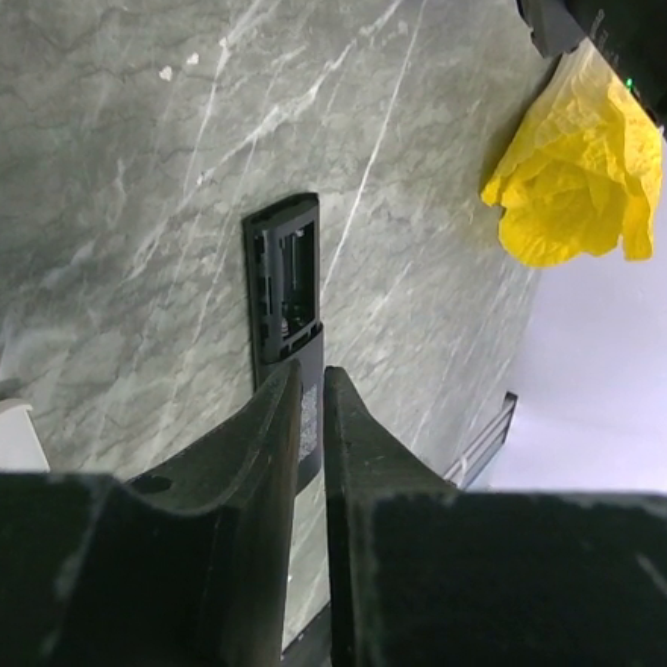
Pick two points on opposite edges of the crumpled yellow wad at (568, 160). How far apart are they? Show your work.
Physical size ≈ 10.2 cm
Edge pixels: (517, 129), (654, 213)
Apparent size = √((654 - 517)² + (213 - 129)²) = 161 px
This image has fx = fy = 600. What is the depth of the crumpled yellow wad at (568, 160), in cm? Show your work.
Depth = focal length × physical size / apparent size = 600 × 10.2 / 161 = 38.0 cm
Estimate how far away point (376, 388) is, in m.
0.38
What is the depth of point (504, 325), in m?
0.59
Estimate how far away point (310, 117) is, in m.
0.23
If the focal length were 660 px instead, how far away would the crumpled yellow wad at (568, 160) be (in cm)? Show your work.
Depth = focal length × physical size / apparent size = 660 × 10.2 / 161 = 41.8 cm
